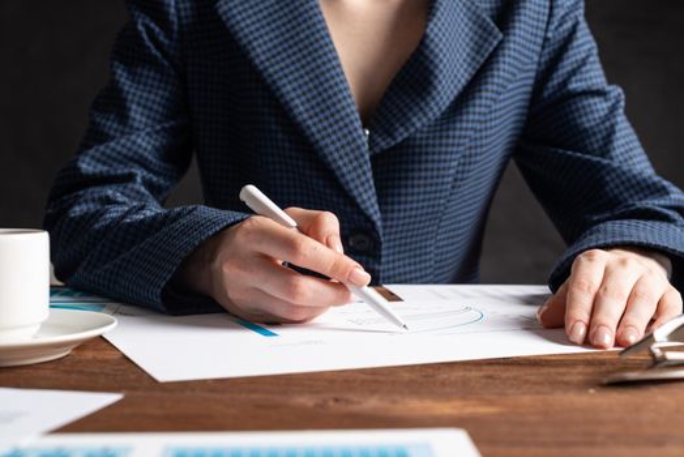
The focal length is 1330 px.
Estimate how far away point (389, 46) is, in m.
1.185
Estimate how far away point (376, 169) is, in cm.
113.8
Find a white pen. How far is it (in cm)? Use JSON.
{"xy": [289, 222], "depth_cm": 84.9}
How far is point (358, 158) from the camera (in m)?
1.095
